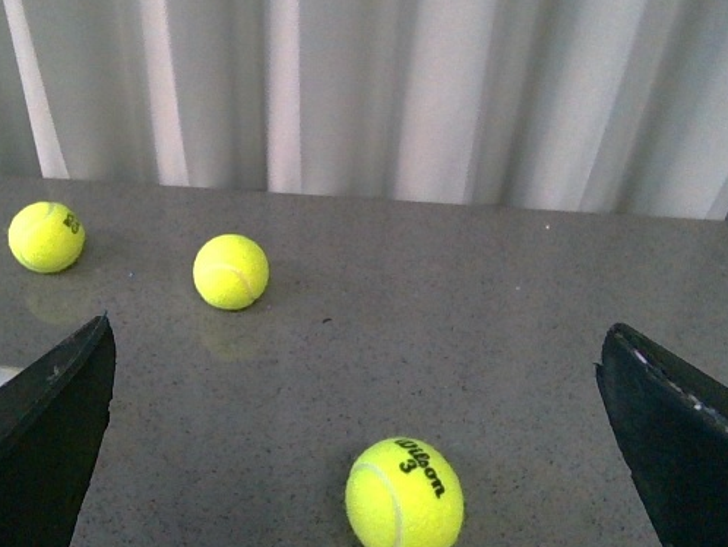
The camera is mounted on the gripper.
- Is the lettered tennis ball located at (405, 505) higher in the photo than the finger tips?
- No.
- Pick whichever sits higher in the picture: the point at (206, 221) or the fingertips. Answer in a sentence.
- The point at (206, 221) is higher in the picture.
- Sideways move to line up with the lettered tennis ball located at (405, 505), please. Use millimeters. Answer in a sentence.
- Compared with the fingertips, the lettered tennis ball located at (405, 505) sits off to the side by 47 millimetres to the right.
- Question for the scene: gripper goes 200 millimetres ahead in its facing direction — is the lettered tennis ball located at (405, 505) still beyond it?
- No.
